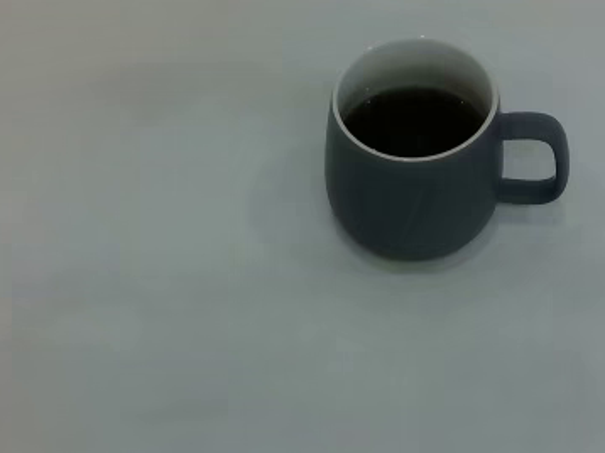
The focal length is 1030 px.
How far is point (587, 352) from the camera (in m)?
0.524
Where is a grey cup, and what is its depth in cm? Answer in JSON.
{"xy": [416, 173], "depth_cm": 48.9}
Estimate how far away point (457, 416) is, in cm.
50.9
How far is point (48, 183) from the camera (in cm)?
58.6
